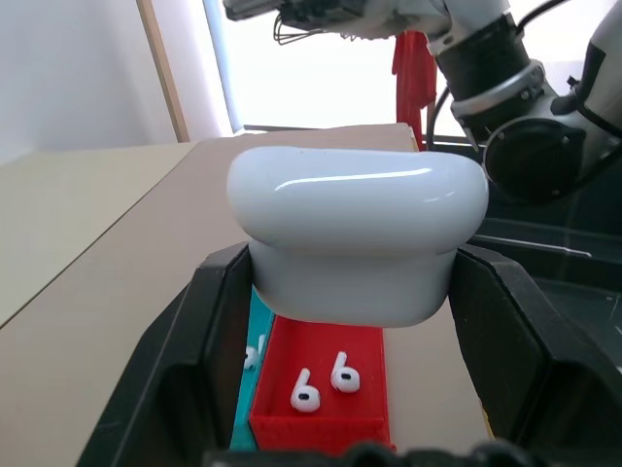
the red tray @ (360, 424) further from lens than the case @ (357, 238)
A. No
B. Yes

B. Yes

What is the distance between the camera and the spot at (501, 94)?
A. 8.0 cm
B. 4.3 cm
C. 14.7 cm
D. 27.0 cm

D. 27.0 cm

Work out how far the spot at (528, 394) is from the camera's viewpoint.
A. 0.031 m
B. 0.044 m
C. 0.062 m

C. 0.062 m

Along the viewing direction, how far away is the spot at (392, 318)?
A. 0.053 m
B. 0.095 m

B. 0.095 m

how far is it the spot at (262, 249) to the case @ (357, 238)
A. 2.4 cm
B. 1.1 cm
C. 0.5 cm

A. 2.4 cm

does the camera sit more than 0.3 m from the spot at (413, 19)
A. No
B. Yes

A. No

